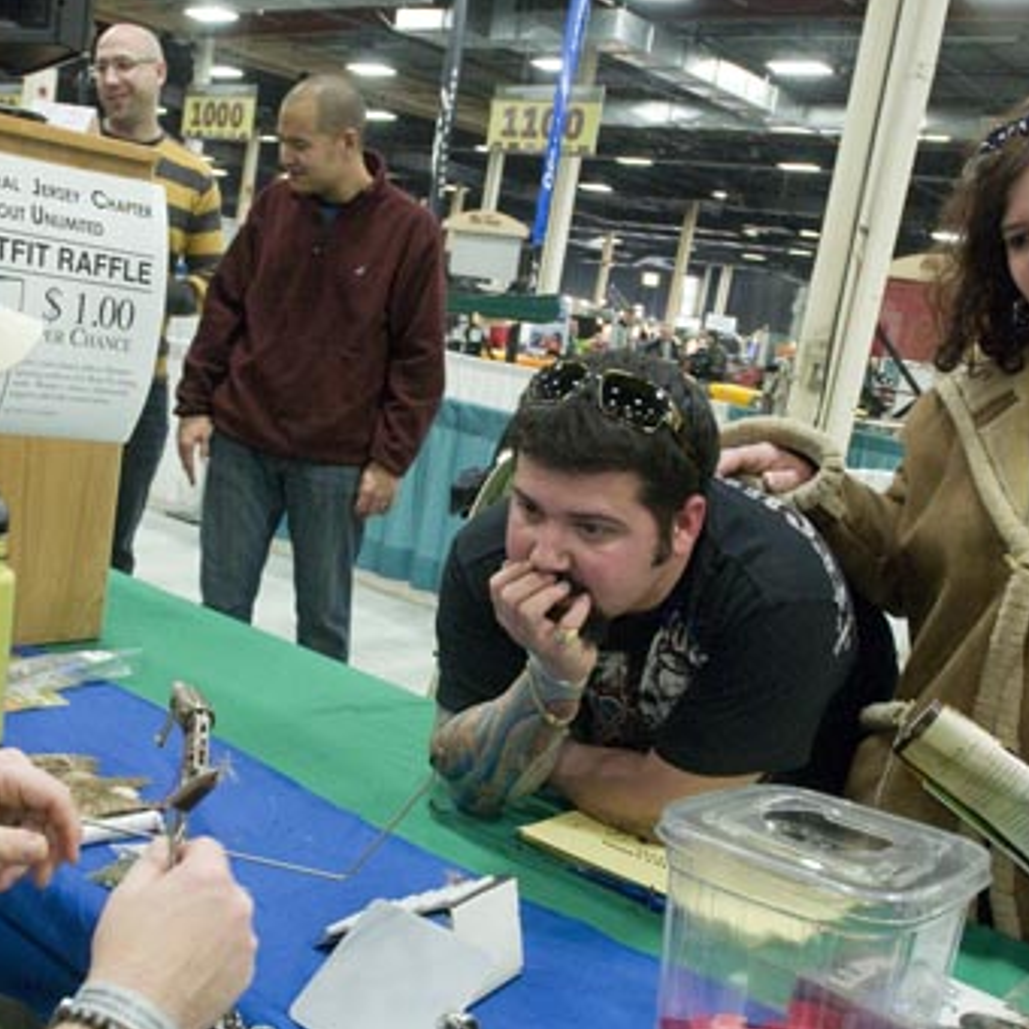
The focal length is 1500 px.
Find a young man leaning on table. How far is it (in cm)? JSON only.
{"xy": [627, 609], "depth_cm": 152.1}
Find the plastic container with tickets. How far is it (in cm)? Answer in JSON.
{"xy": [803, 966], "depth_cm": 104.0}
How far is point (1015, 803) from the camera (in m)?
1.336
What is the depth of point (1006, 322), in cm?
160.7
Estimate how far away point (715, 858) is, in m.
1.060
